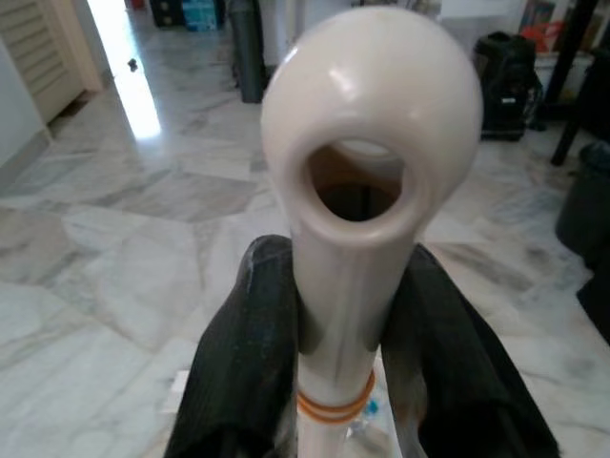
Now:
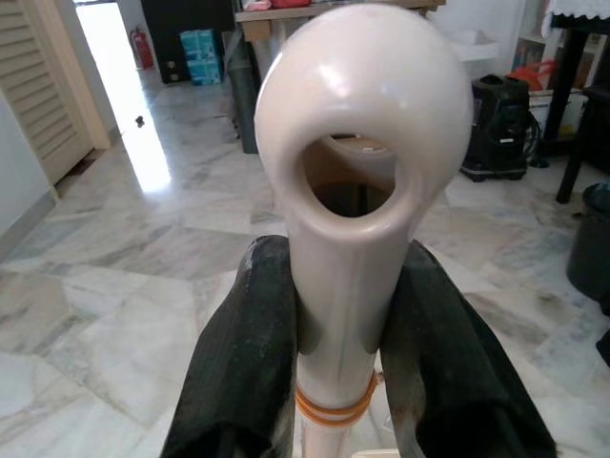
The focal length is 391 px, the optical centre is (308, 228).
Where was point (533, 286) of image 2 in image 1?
[522, 240]
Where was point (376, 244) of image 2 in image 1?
moved
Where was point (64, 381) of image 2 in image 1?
[70, 310]
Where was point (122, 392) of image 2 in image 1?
[127, 322]
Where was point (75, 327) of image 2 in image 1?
[78, 262]
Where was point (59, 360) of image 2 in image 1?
[64, 291]
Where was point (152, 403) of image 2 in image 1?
[157, 332]
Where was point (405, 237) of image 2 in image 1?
on the gripper
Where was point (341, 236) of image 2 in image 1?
moved
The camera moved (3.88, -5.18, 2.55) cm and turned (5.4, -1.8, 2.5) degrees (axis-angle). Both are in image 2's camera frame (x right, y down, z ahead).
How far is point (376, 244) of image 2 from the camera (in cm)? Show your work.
Same point in image 1: it moved, so can't triangulate
Depth by eye ≈ 6.2 cm
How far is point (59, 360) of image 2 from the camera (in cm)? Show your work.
Same point in image 1: (64, 291)
Lens distortion: small
With the camera's turn undone = (64, 291) rotated by (-5.4, 1.8, -2.5) degrees = (80, 338)
Parallax in y = 338 - 360 = -22 px
Pixels from centre = 338 - 228 = 110 px
Depth = (focal length * move down - pixels from centre * move ahead) / parallax = (391 * (-5.18) - 110 * 2.55) / (-22) = (-2025.38 - 280.5) / (-22) = -2305.88 / (-22) = 104.8 cm
